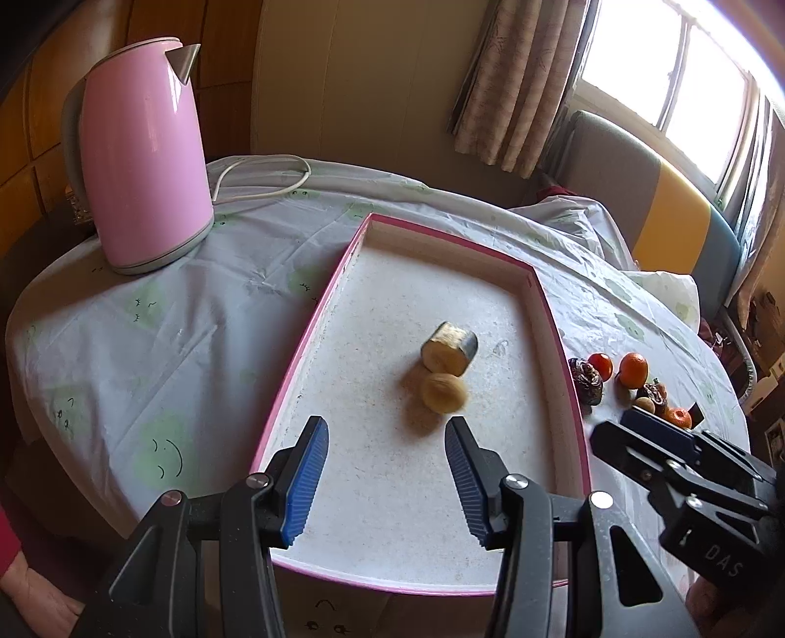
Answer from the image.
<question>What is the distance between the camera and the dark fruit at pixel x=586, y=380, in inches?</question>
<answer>About 8.3 in.</answer>
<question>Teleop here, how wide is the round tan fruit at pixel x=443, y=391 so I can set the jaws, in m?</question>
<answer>About 0.030 m.</answer>
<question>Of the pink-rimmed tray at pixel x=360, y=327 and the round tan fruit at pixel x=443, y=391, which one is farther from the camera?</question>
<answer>The pink-rimmed tray.</answer>
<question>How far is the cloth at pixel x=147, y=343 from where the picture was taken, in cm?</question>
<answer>About 17.8 cm.</answer>
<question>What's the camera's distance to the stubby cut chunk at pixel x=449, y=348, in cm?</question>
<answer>About 18.7 cm.</answer>
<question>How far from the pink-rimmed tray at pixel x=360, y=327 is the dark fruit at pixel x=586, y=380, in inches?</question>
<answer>About 7.5 in.</answer>
